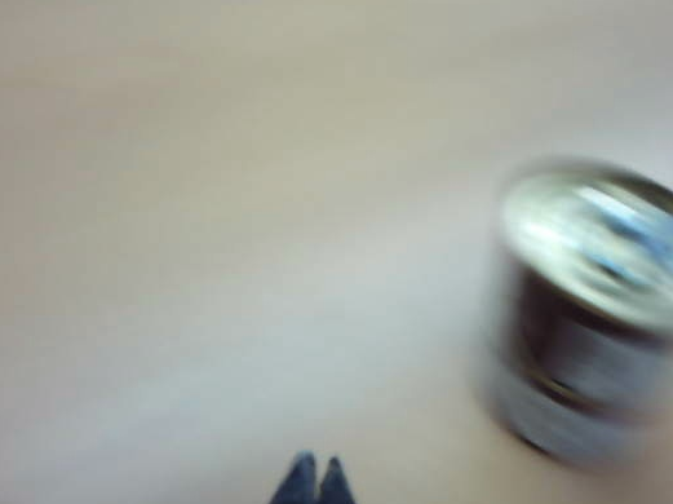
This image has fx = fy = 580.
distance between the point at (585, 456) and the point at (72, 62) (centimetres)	32.9
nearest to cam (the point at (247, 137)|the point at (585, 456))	point at (585, 456)
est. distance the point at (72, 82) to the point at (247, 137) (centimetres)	11.0
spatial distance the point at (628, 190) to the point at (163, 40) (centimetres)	29.9
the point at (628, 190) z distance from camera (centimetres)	15.8
